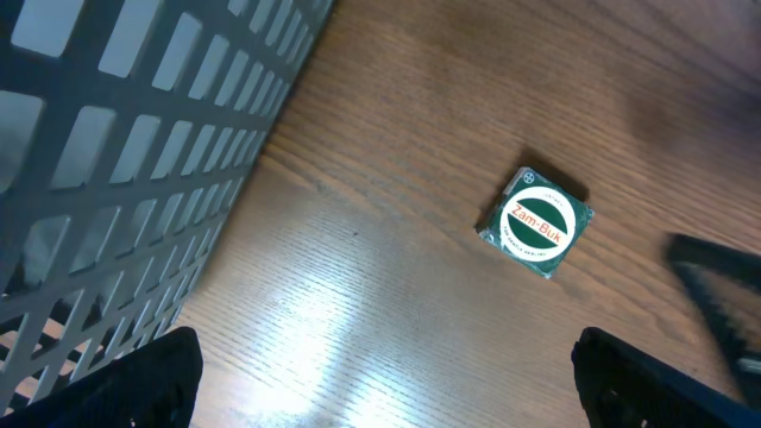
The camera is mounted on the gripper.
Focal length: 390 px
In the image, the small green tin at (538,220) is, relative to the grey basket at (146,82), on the right.
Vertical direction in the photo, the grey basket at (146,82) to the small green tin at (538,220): down.
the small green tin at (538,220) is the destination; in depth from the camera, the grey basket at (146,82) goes farther
